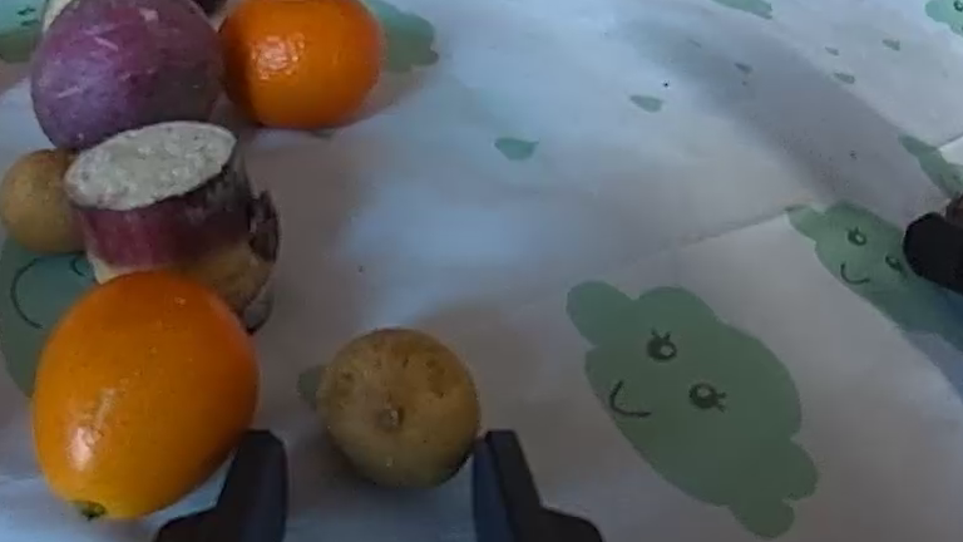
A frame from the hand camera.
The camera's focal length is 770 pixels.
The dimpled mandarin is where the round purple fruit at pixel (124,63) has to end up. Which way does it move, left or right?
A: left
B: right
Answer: B
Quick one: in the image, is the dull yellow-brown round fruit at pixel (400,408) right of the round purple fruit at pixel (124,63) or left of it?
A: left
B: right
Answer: B
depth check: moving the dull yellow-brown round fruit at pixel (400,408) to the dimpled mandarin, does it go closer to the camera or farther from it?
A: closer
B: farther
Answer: B
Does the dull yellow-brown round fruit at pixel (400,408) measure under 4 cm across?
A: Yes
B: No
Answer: A
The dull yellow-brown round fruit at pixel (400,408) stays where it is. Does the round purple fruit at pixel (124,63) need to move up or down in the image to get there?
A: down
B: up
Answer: A
